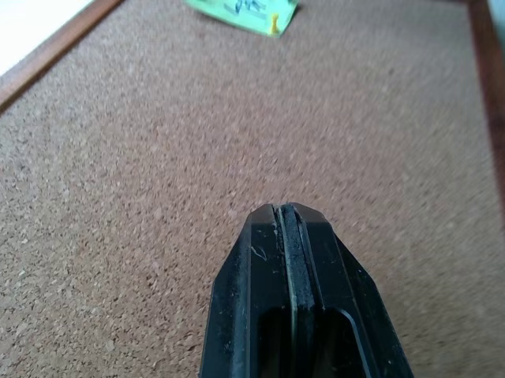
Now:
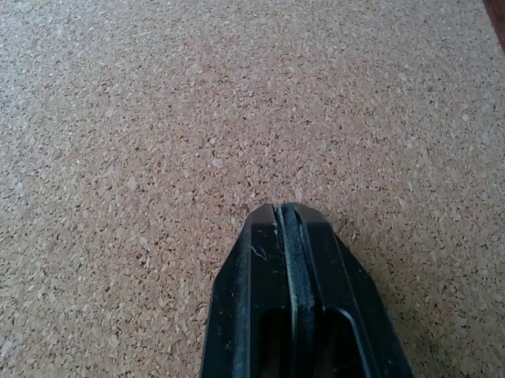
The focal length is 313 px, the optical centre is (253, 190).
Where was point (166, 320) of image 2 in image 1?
[158, 338]
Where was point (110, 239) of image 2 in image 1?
[129, 256]
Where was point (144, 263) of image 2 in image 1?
[151, 284]
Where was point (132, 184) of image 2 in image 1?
[158, 214]
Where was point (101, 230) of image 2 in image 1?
[123, 247]
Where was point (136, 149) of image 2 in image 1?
[168, 185]
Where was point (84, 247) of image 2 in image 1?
[106, 258]
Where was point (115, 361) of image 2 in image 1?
[107, 363]
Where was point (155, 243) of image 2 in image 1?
[165, 270]
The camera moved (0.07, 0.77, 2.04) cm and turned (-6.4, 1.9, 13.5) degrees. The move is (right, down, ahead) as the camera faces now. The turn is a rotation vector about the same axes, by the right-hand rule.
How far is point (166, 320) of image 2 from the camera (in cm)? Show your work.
Same point in image 1: (158, 338)
Lens distortion: small
Without the rotation = (158, 338) rotated by (6.4, -1.9, -13.5) degrees = (183, 317)
Parallax in x = 183 − 166 = 17 px
Pixels from centre = 183 − 253 = -70 px
Depth = (focal length × move right − pixels from centre × move ahead) / parallax = (313 × 0.07 − (-70) × 2.04) / 17 = (21.91 − (-142.8)) / 17 = 164.71 / 17 = 9.7 cm
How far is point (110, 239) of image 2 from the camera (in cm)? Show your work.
Same point in image 1: (129, 256)
Lens distortion: small
Without the rotation = (129, 256) rotated by (6.4, -1.9, -13.5) degrees = (135, 249)
Parallax in x = 135 − 110 = 25 px
Pixels from centre = 135 − 253 = -118 px
Depth = (focal length × move right − pixels from centre × move ahead) / parallax = (313 × 0.07 − (-118) × 2.04) / 25 = (21.91 − (-240.72)) / 25 = 262.63 / 25 = 10.5 cm
